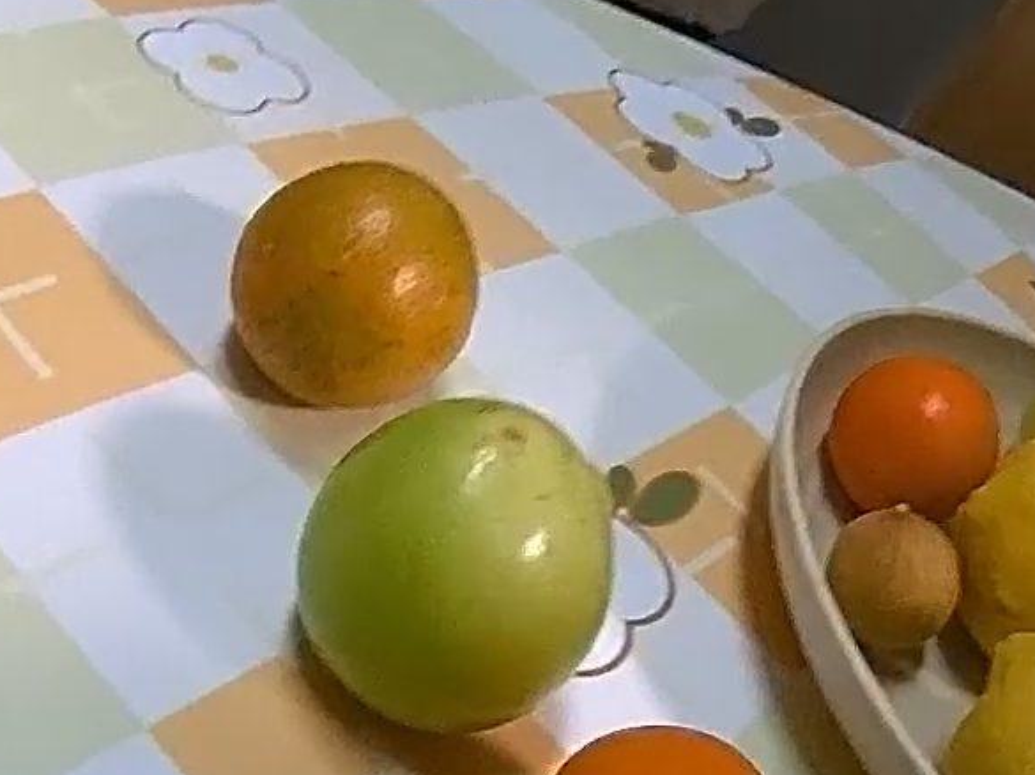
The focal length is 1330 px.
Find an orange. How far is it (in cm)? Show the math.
Location: (352, 278)
Opposite edges: (230, 283), (476, 283)
Span in the image = 476 - 230 = 246 px
Actual span ≈ 4.3 cm
Depth = focal length * actual span / span in the image = 1330 * 4.3 / 246 = 23.2 cm
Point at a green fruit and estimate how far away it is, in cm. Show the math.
Location: (462, 542)
Opposite edges: (340, 682), (574, 448)
Span in the image = sqrt((574 - 340)^2 + (682 - 448)^2) = 331 px
Actual span ≈ 4.7 cm
Depth = focal length * actual span / span in the image = 1330 * 4.7 / 331 = 18.9 cm
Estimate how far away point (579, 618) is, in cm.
18.8
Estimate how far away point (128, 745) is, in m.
0.174
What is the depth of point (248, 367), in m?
0.235
